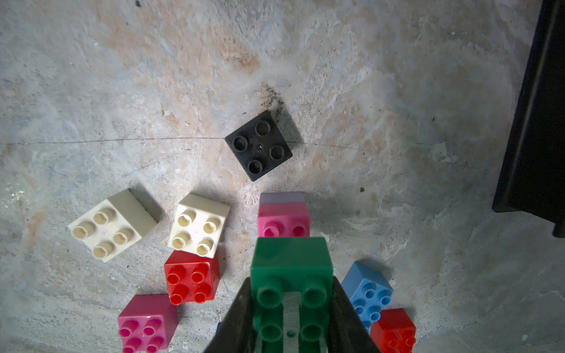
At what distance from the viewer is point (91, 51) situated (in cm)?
11.7

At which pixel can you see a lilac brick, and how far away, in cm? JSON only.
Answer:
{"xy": [282, 197], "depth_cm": 14.3}

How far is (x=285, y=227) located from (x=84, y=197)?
0.468 ft

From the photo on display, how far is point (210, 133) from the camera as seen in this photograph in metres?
0.136

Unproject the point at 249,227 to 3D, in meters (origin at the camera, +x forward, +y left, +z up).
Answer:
(0.158, 0.031, -0.039)

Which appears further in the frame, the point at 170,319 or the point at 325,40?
the point at 170,319

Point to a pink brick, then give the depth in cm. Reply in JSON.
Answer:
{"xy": [282, 219], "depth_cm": 11.9}

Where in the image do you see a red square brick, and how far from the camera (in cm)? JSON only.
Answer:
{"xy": [191, 279], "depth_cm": 14.2}

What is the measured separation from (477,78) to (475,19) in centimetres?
3.6

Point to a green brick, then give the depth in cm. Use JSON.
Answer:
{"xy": [290, 259], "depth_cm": 7.7}

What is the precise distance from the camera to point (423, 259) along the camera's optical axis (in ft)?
0.607

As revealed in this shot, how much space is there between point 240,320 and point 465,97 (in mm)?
198

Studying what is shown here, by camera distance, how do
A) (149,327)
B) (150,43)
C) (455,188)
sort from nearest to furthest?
(150,43) < (149,327) < (455,188)

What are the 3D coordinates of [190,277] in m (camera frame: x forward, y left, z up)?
(0.142, 0.070, -0.069)

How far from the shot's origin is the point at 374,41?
0.132m

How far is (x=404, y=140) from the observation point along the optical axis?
0.152 meters

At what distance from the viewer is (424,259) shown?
18.5cm

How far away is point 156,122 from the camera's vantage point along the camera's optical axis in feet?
0.428

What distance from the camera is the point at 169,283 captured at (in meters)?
0.135

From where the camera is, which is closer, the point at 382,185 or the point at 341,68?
the point at 341,68

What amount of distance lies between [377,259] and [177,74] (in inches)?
8.06
